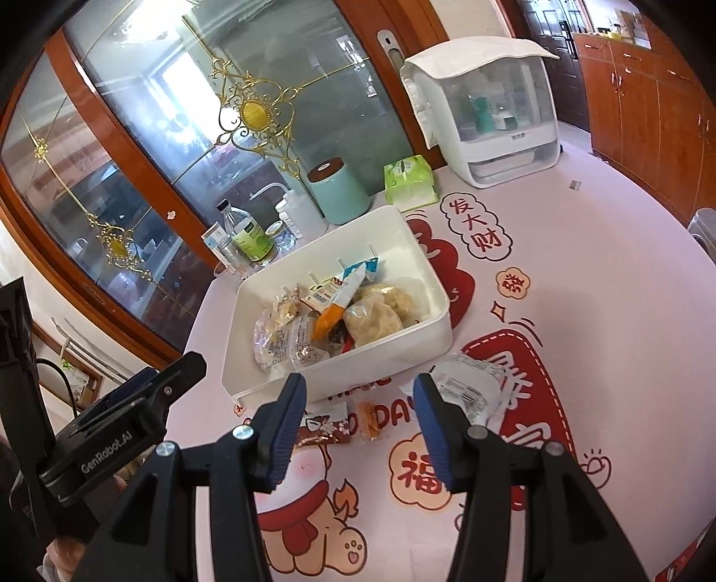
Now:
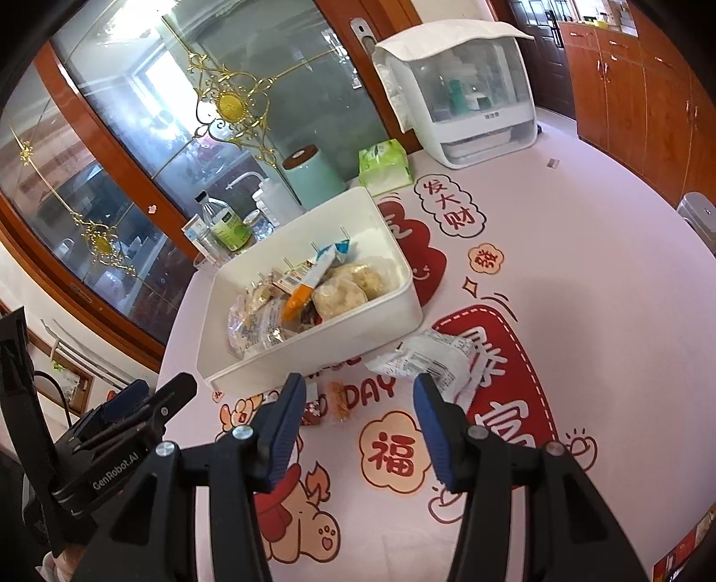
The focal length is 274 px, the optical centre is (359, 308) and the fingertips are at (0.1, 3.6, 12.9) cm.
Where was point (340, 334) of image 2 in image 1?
[373, 356]
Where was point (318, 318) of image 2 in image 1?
[349, 338]
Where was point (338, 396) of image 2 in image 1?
[369, 416]
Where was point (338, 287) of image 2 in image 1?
[372, 309]
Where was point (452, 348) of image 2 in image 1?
[485, 374]
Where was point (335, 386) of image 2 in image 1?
[366, 406]
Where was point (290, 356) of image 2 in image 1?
[320, 375]
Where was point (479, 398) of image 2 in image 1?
[506, 420]
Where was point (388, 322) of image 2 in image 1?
[421, 346]
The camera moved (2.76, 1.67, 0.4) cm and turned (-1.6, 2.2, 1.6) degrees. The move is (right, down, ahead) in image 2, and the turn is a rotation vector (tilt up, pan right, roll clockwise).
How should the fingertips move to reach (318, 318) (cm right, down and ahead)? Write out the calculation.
In image 1: (349, 338)
Lens distortion: small
Corrected for the turn = (349, 338) rotated by (1.6, -2.2, -1.6) degrees = (339, 331)
Parallax in x = 339 - 318 = 21 px
Pixels from centre = 339 - 359 = -20 px
Depth = (focal length * move right - pixels from centre * move ahead) / parallax = (274 * 2.76 - (-20) * 0.4) / 21 = (756.24 - (-8)) / 21 = 764.24 / 21 = 36.4 cm
Right of the camera = (x - centre x) * depth / focal length = (318 - 359) * 36.4 / 274 = -5.4 cm
Down from the camera = (y - centre y) * depth / focal length = (318 - 308) * 36.4 / 274 = 1.3 cm
From the fingertips = (right, down, depth) - fingertips = (-5.4, 1.3, 36.4) - (0.1, 3.6, 12.9) = (-5.5, -2.3, 23.5) cm
Is that point where the fingertips would close? no
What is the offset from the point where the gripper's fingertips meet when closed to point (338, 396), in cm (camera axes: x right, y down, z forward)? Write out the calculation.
In image 1: (369, 416)
Lens distortion: too large to triangulate
Depth ~ 30.1 cm
Right of the camera ~ -2.3 cm
Down from the camera ~ 10.1 cm
From the fingertips = (right, down, depth) - fingertips = (-2.3, 10.1, 30.1) - (0.1, 3.6, 12.9) = (-2.4, 6.5, 17.2) cm
Is that point where the fingertips would close? no
